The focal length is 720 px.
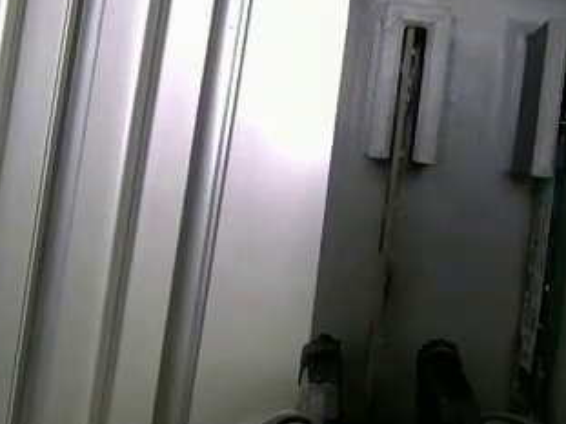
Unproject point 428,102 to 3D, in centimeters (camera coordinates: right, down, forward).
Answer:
(3.2, -2.4, 15.6)

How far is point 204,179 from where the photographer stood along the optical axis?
192 mm

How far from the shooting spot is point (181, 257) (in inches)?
7.63

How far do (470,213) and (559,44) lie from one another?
0.154 ft

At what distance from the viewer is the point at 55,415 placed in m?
0.199

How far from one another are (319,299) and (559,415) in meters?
0.066

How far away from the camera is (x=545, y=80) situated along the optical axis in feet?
0.504

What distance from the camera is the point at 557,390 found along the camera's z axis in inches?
6.77

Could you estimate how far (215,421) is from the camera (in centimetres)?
19.3

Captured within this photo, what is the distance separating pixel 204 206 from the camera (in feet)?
0.631

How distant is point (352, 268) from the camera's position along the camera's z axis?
182mm

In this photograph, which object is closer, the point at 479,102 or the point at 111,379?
the point at 479,102

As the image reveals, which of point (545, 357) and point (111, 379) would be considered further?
point (111, 379)

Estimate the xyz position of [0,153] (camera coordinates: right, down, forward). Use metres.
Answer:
(-0.076, -0.016, 0.196)

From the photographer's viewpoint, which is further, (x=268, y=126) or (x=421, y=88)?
(x=268, y=126)

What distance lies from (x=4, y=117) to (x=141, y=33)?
0.143 feet

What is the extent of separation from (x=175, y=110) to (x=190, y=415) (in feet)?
0.265

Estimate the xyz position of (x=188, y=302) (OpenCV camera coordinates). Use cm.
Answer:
(-2.5, 2.4, 19.5)

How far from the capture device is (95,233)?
0.637 feet

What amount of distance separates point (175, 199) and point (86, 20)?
54 mm

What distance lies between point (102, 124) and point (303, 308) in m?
0.072
